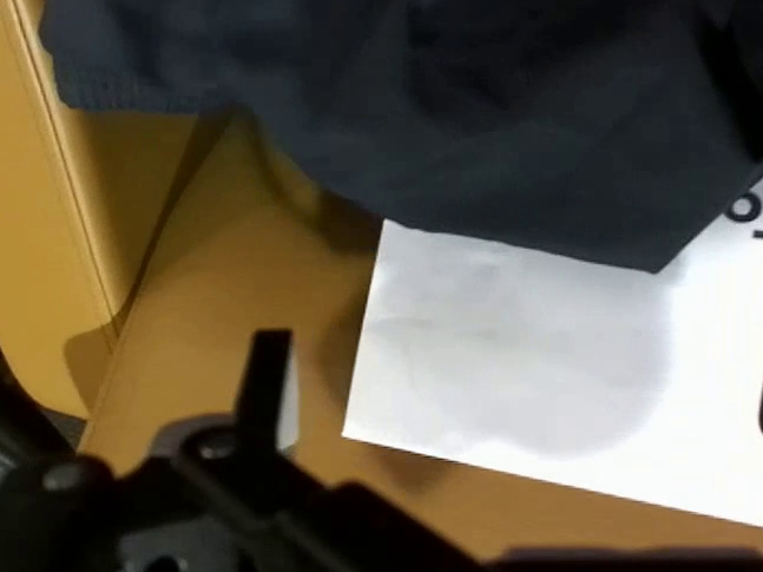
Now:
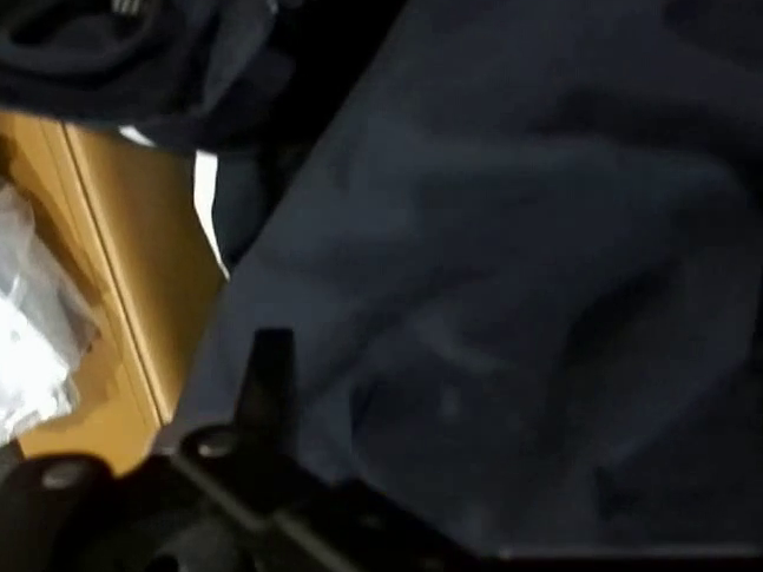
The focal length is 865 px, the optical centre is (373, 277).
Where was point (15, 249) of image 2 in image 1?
out of view
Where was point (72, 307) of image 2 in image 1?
out of view
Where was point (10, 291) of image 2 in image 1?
out of view
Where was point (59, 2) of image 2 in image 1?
out of view
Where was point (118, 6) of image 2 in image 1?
out of view
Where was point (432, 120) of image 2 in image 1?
out of view
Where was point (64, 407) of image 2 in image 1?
out of view
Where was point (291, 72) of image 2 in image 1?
out of view
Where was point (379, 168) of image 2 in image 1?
out of view
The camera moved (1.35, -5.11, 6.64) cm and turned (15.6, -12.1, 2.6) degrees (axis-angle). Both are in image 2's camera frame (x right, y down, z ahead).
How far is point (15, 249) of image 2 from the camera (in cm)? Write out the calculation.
Same point in image 1: out of view, so can't triangulate
Depth ≈ 28.9 cm
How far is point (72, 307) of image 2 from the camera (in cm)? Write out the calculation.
Same point in image 1: out of view, so can't triangulate
Depth ≈ 30.4 cm
